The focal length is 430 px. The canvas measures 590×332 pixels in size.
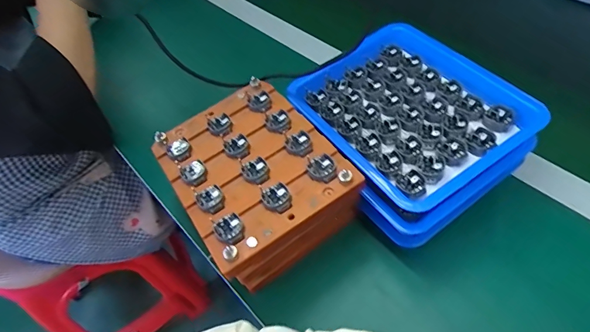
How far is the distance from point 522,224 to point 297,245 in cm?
21.8

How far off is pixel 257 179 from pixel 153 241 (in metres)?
0.539

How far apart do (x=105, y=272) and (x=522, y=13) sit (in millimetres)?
1366

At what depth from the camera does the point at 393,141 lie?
0.423 meters

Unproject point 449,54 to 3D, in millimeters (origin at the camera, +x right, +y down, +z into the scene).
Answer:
(179, -129, 492)

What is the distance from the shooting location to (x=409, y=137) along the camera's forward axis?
1.382ft

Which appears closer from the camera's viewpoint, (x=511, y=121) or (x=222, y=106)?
(x=511, y=121)

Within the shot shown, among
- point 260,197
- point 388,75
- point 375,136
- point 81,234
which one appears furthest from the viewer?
point 81,234

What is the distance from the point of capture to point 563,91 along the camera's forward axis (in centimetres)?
144.4

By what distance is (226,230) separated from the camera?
1.229 ft

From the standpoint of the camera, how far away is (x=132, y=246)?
82.7 centimetres

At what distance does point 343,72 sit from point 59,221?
53.8 centimetres

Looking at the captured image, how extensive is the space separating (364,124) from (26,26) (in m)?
0.529

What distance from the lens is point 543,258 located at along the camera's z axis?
39.6cm

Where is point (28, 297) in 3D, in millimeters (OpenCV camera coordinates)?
(-515, 254, 822)

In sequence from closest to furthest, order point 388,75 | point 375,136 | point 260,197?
1. point 260,197
2. point 375,136
3. point 388,75

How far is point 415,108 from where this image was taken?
1.454ft

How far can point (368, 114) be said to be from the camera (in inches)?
17.75

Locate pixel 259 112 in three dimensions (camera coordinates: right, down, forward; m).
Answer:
(-0.038, -0.057, 0.454)

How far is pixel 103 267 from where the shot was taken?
83.9 cm

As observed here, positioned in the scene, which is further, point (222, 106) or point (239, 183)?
point (222, 106)

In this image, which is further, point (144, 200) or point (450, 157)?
point (144, 200)

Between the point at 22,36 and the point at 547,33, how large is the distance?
4.728 ft
